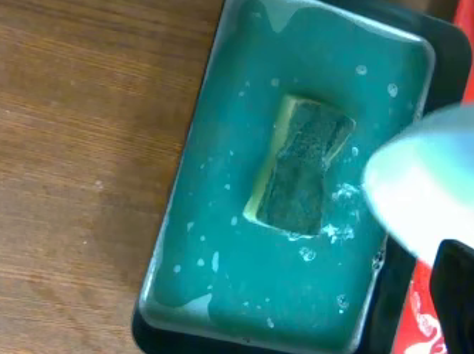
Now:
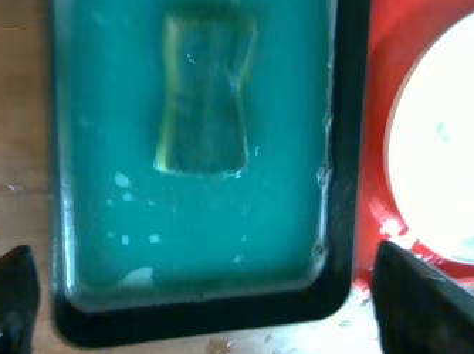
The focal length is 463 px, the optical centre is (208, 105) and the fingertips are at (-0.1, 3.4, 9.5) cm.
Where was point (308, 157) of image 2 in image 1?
[369, 242]
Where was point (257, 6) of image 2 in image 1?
[358, 103]
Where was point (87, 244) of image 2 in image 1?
[166, 265]
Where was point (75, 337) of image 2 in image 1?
[140, 344]
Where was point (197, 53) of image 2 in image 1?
[306, 127]
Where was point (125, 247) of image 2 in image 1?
[197, 277]
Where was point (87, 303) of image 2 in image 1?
[150, 317]
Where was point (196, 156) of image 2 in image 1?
[283, 213]
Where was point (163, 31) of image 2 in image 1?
[281, 104]
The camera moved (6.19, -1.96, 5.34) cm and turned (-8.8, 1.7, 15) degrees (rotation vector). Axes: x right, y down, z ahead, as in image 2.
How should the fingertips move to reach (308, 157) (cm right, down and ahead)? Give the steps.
Match in image 1: (369, 242)
Lens distortion: small
With the camera's turn undone = (369, 242) rotated by (8.8, -1.7, -15) degrees = (370, 125)
Shift in x = 370 - 308 = 62 px
Pixels from centre = 370 - 208 = 162 px
Depth = (focal length * move right - pixels from centre * move ahead) / shift = (463 * 6.19 - 162 * 5.34) / 62 = (2865.97 - 865.08) / 62 = 2000.89 / 62 = 32.3 cm
Right of the camera = (x - centre x) * depth / focal length = (308 - 208) * 32.3 / 463 = 7.0 cm
Down from the camera = (y - centre y) * depth / focal length = (157 - 105) * 32.3 / 463 = 3.6 cm
From the fingertips = (right, down, depth) - fingertips = (7.0, 3.6, 32.3) - (-0.1, 3.4, 9.5) = (7.1, 0.2, 22.8) cm
Would the fingertips close on that exact spot? no
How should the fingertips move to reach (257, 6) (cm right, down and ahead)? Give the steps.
Match in image 1: (358, 103)
Lens distortion: small
With the camera's turn undone = (358, 103) rotated by (8.8, -1.7, -15) degrees = (331, -5)
Shift in x = 331 - 257 = 74 px
Pixels from centre = 331 - 208 = 123 px
Depth = (focal length * move right - pixels from centre * move ahead) / shift = (463 * 6.19 - 123 * 5.34) / 74 = (2865.97 - 656.82) / 74 = 2209.15 / 74 = 29.9 cm
Right of the camera = (x - centre x) * depth / focal length = (257 - 208) * 29.9 / 463 = 3.2 cm
Down from the camera = (y - centre y) * depth / focal length = (6 - 105) * 29.9 / 463 = -6.4 cm
From the fingertips = (right, down, depth) - fingertips = (3.2, -6.4, 29.9) - (-0.1, 3.4, 9.5) = (3.3, -9.8, 20.4) cm
Would the fingertips close on that exact spot? no
